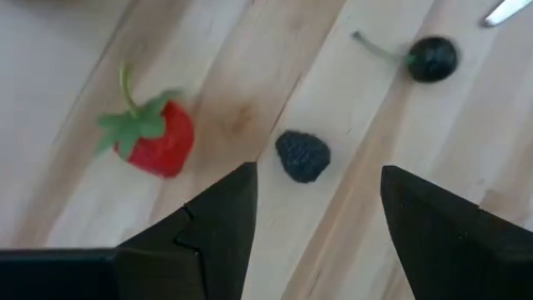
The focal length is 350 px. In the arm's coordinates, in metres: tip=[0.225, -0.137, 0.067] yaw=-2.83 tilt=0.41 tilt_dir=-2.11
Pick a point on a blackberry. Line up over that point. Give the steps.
Blackberry: at (302, 154)
Spot straight below the gripper: (268, 146)
Gap right in the picture ≈ 0.014 m
Gap up in the picture ≈ -0.003 m
Picture right, in the arm's axes = (cos(yaw), sin(yaw)) = (cos(-2.83), sin(-2.83)) = (-0.952, -0.307)
Picture up, in the arm's axes = (-sin(yaw), cos(yaw)) = (0.307, -0.952)
Move = gap right × picture right + gap up × picture up = 0.014 × (-0.952, -0.307) + (-0.003) × (0.307, -0.952) = (-0.014, -0.001) m
Target = tip + move = (0.225, -0.137) + (-0.014, -0.001) = (0.211, -0.138) m
Length of the move = √((-0.014)² + (-0.001)²) = 0.014 m
Already lined up (within 0.02 m)? 0.014 < 0.02, so yes
